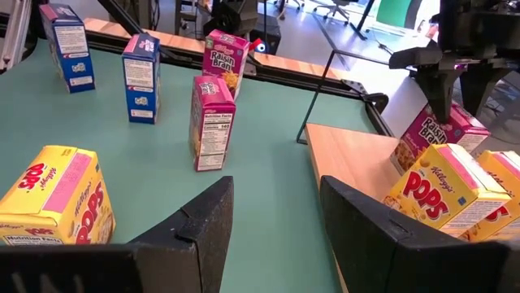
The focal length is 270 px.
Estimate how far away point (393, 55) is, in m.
0.34
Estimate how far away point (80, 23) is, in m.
0.41
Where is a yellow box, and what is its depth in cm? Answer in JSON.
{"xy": [54, 203], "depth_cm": 18.3}
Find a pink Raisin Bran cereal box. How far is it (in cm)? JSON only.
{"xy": [226, 50], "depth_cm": 47.8}
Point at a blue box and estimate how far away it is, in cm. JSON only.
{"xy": [63, 25], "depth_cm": 39.5}
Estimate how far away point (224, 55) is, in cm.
48.5
